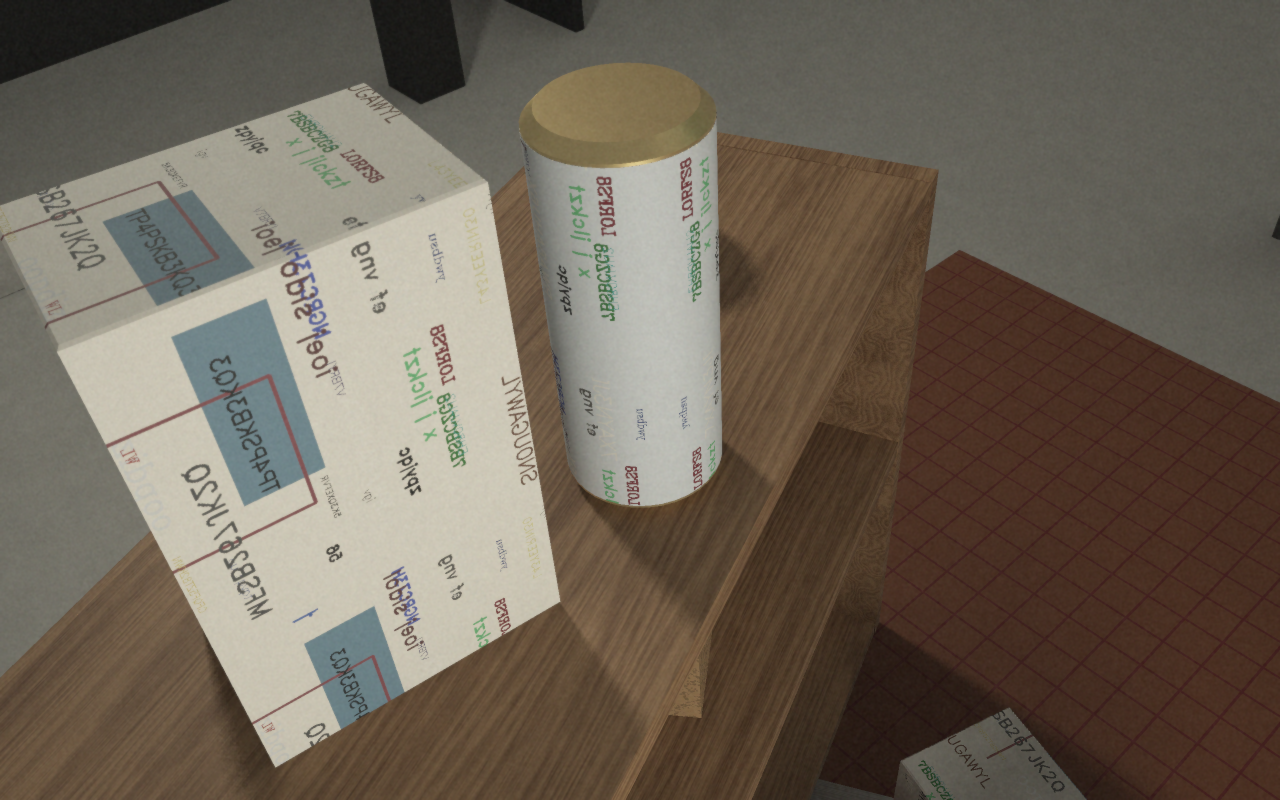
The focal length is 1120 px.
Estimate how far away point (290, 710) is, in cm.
29.6
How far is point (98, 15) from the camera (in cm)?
321.6
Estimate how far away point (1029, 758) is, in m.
0.572
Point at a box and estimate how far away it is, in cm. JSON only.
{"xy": [306, 397], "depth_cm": 24.6}
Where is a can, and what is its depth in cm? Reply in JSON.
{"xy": [630, 275], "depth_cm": 30.2}
